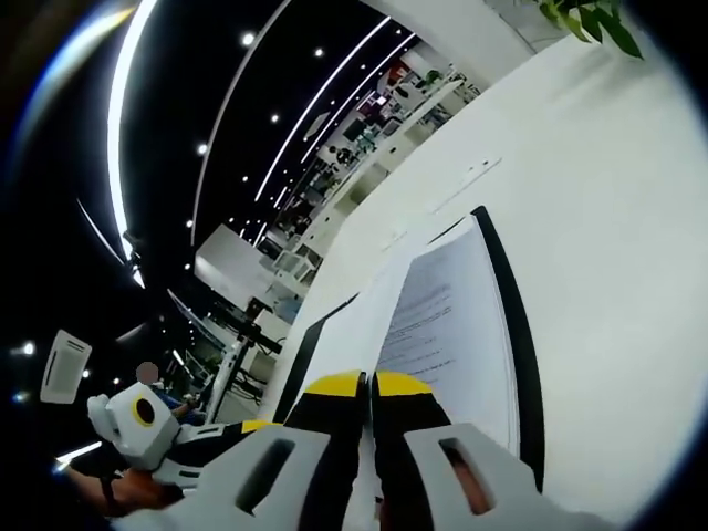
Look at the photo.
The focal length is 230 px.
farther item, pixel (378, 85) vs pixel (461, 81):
Pixel (378, 85)
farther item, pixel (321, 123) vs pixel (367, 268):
Pixel (321, 123)
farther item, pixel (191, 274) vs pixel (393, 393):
Pixel (191, 274)
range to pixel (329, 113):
5.3 m
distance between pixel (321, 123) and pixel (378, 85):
2.2 m
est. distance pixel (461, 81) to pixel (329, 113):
4.9 m
